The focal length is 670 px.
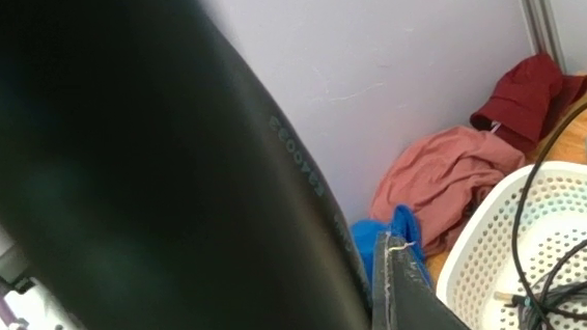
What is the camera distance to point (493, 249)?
78.5cm

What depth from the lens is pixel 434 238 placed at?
0.88 metres

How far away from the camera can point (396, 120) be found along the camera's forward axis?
3.281ft

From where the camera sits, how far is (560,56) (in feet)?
3.49

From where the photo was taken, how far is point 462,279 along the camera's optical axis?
0.76 m

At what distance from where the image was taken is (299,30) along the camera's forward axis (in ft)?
2.89

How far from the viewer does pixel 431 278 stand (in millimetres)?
861

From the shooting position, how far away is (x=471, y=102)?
1055 millimetres

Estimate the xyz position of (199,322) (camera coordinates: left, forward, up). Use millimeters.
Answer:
(6, 47, -11)

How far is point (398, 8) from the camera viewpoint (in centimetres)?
93.3
